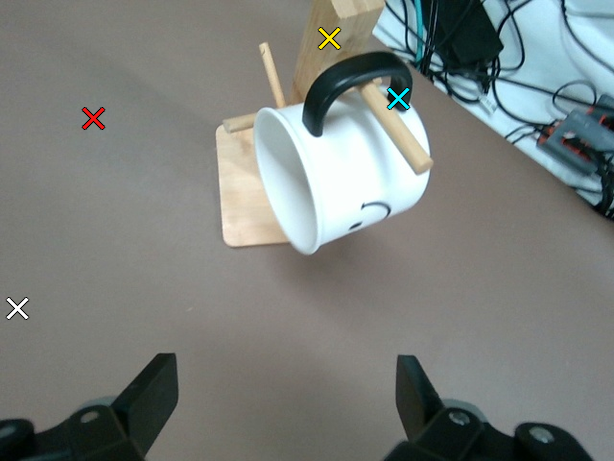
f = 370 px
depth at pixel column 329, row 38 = 7.2 inches
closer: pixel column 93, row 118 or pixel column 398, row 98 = pixel column 398, row 98
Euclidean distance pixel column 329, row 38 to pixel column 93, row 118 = 16.1 inches
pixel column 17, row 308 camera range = 16.8 inches
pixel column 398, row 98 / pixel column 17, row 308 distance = 18.7 inches
